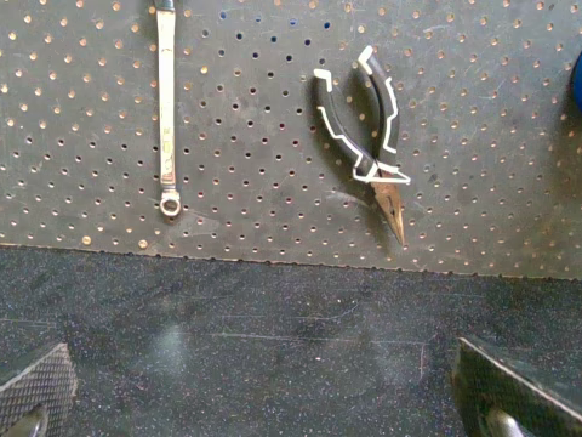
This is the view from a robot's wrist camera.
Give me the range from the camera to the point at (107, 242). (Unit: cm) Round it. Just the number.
36
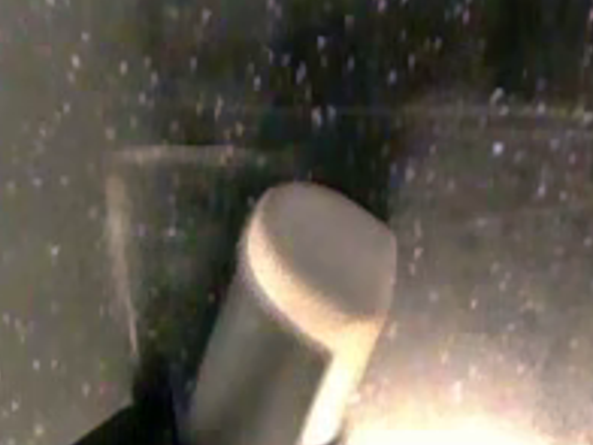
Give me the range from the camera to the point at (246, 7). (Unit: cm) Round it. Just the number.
8
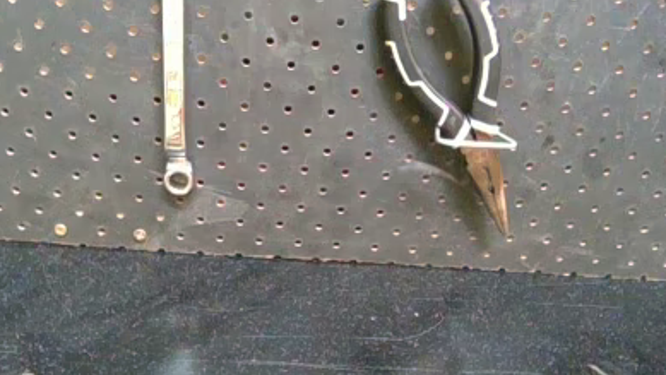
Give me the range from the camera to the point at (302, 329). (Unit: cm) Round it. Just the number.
33
